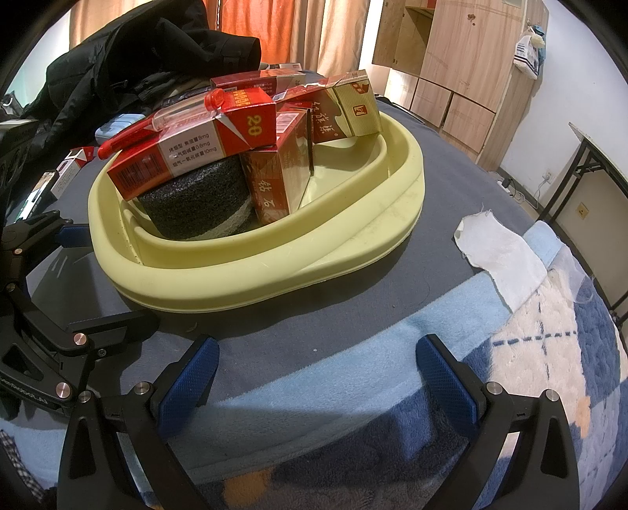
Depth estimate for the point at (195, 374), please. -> From the viewpoint of this photo, the point at (195, 374) is 3.3in away.
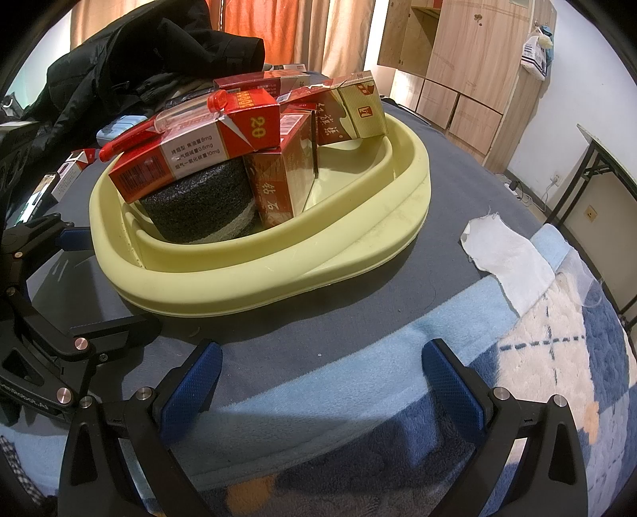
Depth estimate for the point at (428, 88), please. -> From the viewpoint of this photo, the point at (428, 88) is 49.3in away.
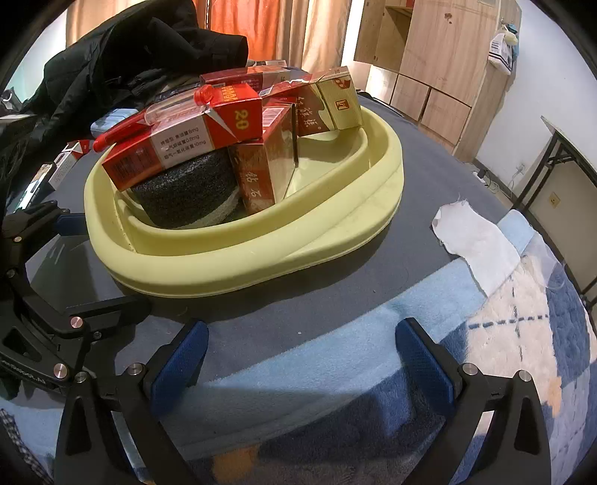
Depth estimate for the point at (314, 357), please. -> From the viewpoint of this photo, the point at (314, 357) is 4.4in away.
